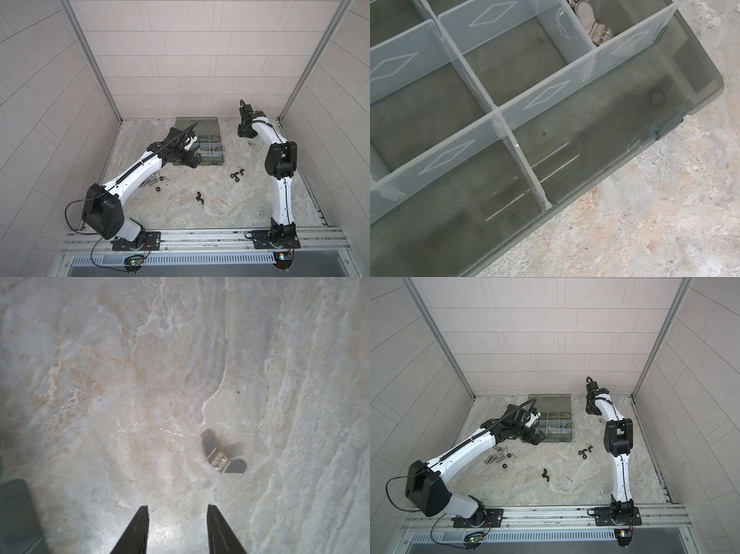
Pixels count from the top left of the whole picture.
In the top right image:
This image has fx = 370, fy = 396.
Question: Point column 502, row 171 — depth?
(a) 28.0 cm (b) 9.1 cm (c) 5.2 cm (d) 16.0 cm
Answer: a

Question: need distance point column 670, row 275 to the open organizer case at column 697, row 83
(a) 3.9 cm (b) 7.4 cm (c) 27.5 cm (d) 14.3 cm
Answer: d

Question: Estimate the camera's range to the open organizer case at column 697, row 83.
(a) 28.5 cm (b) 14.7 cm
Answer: a

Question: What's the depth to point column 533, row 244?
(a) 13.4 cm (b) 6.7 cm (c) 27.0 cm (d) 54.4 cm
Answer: c

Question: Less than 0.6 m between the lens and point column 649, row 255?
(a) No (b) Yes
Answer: b

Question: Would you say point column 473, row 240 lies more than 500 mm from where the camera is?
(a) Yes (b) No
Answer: b

